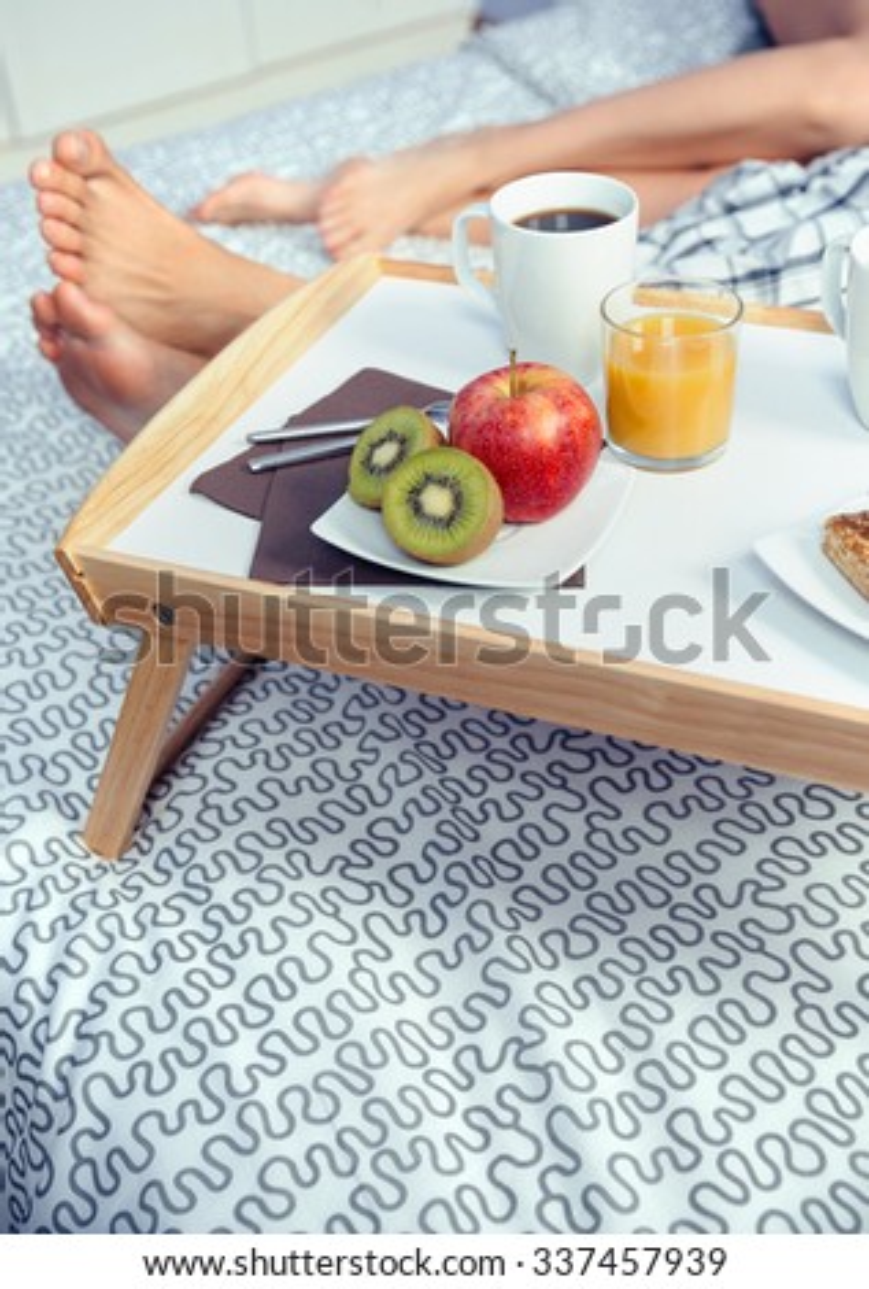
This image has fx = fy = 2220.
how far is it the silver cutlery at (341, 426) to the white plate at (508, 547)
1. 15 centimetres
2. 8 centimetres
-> 1
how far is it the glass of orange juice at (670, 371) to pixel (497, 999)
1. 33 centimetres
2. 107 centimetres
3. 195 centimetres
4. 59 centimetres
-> 1
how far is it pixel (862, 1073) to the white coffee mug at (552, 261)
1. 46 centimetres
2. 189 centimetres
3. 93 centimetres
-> 1
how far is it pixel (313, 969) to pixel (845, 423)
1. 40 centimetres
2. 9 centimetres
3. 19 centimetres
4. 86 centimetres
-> 1
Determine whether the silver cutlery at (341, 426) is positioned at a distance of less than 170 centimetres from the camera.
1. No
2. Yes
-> 2
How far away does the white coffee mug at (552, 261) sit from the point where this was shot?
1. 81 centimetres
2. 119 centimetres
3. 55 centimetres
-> 2
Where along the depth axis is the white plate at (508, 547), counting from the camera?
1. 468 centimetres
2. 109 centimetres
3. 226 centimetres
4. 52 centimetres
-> 2
